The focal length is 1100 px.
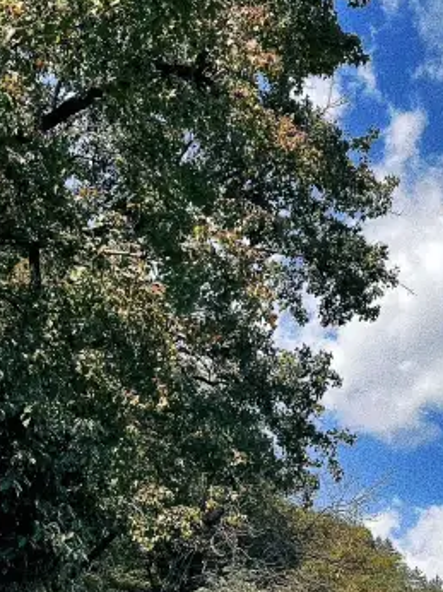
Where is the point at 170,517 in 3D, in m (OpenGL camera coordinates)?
(-0.46, -1.97, -9.73)

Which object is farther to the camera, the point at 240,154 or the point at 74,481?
the point at 240,154

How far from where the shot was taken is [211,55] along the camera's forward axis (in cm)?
858

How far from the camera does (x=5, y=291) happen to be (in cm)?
736

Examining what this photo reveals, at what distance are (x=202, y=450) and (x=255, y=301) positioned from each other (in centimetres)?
145

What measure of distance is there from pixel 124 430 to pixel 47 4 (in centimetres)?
282

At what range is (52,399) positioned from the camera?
661 centimetres

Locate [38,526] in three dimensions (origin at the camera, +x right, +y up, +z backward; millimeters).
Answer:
(-1023, -1293, -6209)

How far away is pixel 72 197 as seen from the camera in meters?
8.60

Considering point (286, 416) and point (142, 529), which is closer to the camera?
point (142, 529)

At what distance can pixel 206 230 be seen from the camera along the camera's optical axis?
836cm

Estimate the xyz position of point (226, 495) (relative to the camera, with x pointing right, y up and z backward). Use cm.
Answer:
(5, -197, -1079)

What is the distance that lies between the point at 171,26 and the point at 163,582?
253 inches

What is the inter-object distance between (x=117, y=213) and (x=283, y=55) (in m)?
2.35

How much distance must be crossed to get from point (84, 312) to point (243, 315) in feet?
8.93

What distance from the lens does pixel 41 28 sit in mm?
6704

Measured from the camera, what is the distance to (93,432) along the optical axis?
6971 millimetres

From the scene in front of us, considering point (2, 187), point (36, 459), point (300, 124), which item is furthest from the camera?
point (300, 124)

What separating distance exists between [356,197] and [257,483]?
3.21 m

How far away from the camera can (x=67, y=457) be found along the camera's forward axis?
6.40 m

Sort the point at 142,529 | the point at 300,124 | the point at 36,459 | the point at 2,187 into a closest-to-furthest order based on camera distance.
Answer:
the point at 36,459 < the point at 2,187 < the point at 142,529 < the point at 300,124

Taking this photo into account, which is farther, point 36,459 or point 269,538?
point 269,538

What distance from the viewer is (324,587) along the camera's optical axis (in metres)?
13.2
